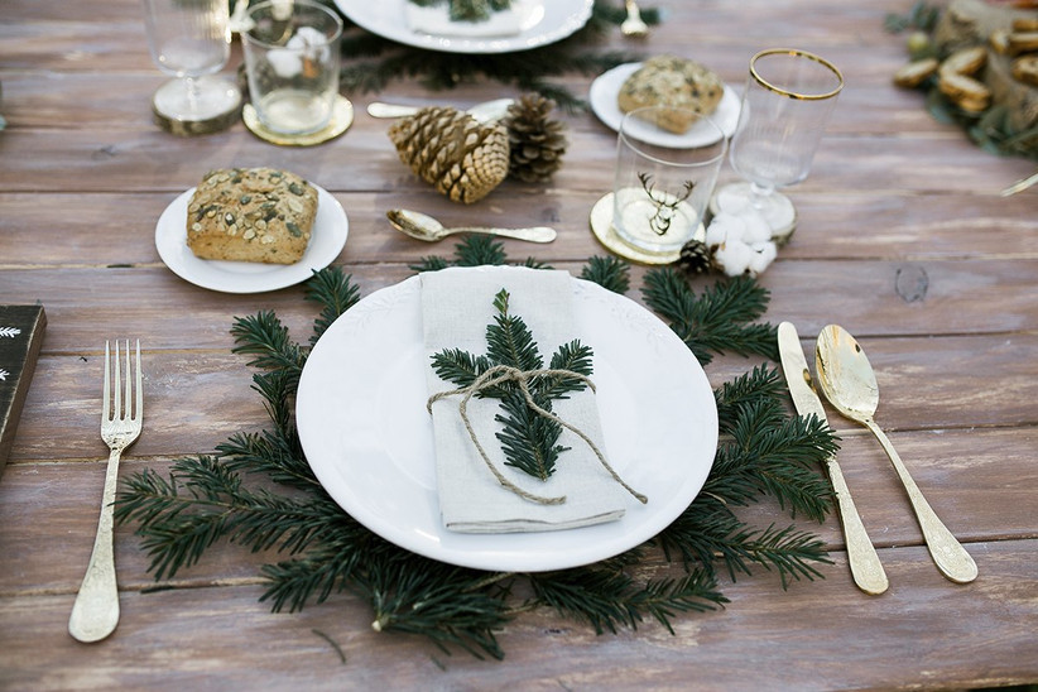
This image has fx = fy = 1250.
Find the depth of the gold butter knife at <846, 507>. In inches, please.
roughly 31.2in

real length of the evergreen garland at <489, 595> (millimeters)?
roughly 420mm

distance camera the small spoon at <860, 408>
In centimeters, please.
roughly 85.7cm

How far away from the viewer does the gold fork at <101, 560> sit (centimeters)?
roughly 71.0cm

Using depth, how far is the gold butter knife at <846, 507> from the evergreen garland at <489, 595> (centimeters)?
roughly 23.9cm

